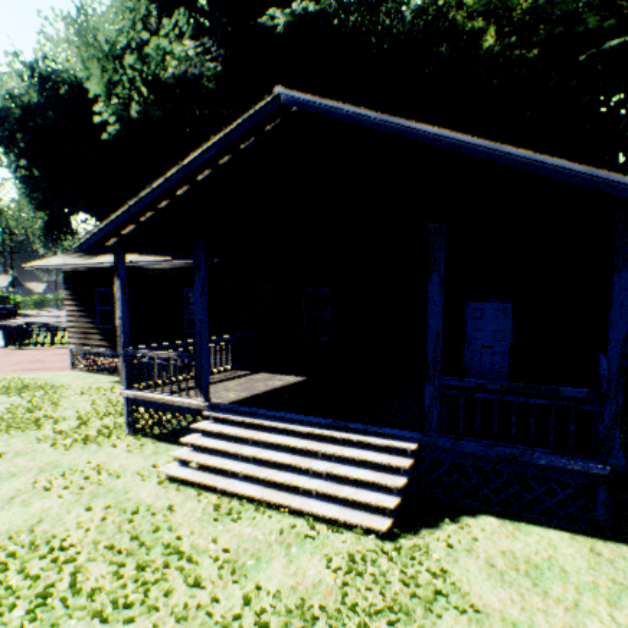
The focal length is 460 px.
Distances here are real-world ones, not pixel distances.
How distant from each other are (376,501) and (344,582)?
1526 mm

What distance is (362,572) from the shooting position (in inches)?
211

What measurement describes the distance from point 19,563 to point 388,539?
4.78 metres

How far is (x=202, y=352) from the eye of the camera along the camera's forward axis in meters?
9.79

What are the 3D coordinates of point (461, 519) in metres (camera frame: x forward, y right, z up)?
(6.72, 2.25, -3.15)

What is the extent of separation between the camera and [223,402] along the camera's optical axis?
33.3 feet

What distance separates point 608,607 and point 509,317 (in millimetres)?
7521

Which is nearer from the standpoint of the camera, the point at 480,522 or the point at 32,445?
the point at 480,522

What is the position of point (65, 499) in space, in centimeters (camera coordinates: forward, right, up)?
(756, -412, -311)

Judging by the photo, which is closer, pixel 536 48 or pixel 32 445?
pixel 32 445

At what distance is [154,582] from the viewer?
5.23m

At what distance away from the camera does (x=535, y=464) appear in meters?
6.61

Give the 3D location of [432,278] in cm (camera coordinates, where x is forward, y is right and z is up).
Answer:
(726, 188, 52)

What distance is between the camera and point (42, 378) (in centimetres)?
1868

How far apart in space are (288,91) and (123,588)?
7.44 metres

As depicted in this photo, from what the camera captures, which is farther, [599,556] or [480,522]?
[480,522]

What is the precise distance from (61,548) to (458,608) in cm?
507

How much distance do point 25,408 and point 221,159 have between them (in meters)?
9.83

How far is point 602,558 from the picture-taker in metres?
5.65

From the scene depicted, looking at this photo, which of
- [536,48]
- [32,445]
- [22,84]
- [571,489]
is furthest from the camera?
[22,84]

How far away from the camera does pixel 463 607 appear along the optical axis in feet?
15.3

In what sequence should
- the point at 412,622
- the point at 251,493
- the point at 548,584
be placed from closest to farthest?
the point at 412,622, the point at 548,584, the point at 251,493

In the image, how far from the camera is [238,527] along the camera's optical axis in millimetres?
6539
